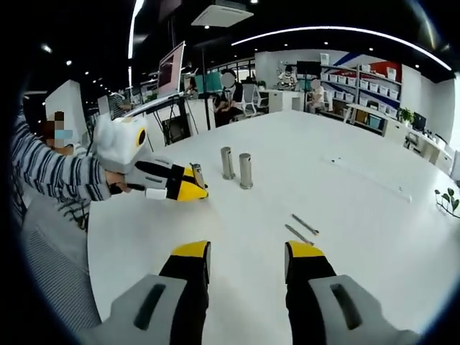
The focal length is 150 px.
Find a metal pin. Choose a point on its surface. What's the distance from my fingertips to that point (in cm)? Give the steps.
Where the fingertips would meet: at (243, 244), depth ≈ 12.5 cm
Metal pin: at (226, 151), depth ≈ 28.7 cm
Forward = object depth − fingertip depth = 28.7 − 12.5 = 16.2 cm
Right of the fingertips ≈ -2.9 cm
Down from the fingertips ≈ -10.8 cm
Distance = √(forward² + right² + down²) = √(16.2² + (-2.9)² + (-10.8)²) = 19.7 cm
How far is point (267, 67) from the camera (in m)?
4.68
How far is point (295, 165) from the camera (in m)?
0.35
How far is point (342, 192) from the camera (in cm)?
25.6
